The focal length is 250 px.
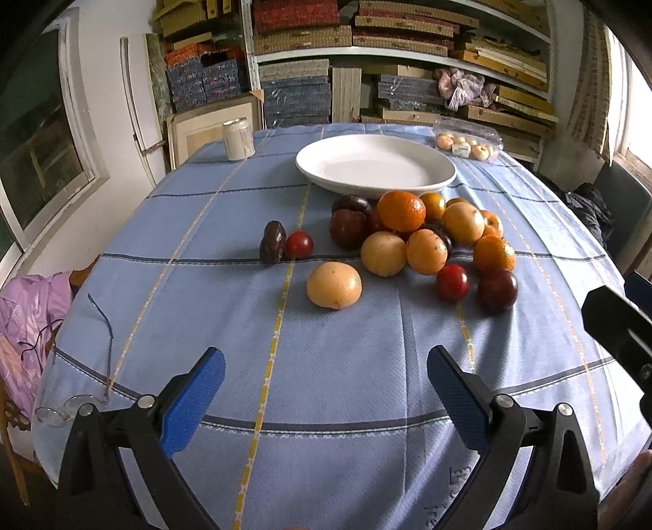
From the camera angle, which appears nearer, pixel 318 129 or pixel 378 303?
pixel 378 303

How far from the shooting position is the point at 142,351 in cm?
17.9

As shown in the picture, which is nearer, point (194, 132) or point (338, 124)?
point (338, 124)

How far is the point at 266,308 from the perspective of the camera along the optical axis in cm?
21.2

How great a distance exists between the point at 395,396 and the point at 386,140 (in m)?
0.46

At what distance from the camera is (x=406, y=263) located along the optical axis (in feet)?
0.73

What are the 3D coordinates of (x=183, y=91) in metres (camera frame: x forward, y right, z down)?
(1.068, -0.916, -1.183)

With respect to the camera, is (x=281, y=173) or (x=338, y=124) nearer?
(x=281, y=173)

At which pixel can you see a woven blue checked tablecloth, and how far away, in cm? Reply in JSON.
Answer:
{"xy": [346, 367], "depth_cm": 17.3}

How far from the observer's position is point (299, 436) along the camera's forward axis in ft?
0.45

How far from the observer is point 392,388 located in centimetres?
15.8

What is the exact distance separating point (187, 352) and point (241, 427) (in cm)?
8.2

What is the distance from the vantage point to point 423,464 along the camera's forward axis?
0.12 meters

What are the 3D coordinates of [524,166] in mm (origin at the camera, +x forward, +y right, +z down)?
(1158, 1312, -735)

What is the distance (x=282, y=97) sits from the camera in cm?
113.2

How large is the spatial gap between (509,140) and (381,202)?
1530 millimetres

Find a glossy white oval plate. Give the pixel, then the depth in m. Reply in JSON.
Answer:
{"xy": [375, 164], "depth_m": 0.399}

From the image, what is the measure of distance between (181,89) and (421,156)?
63.65 inches

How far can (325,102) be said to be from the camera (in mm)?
1162
